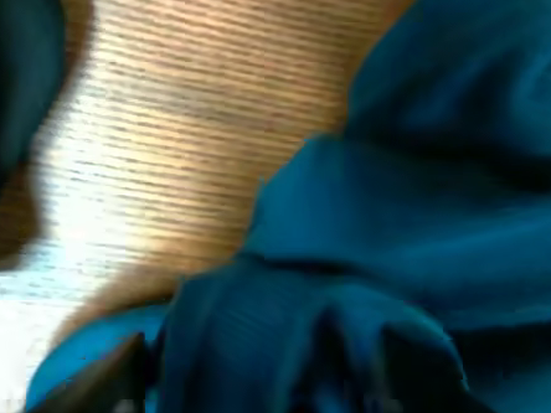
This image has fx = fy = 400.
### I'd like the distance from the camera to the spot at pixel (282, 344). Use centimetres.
Its depth is about 7.4cm.

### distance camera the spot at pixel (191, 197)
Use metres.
Its depth is about 0.119m.

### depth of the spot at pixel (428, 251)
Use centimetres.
Maybe 8.2cm.

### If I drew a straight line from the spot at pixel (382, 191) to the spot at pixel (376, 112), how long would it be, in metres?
Looks like 0.021m.

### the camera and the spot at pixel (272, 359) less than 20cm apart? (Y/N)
Y

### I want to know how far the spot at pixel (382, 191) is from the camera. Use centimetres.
8.5cm or so.

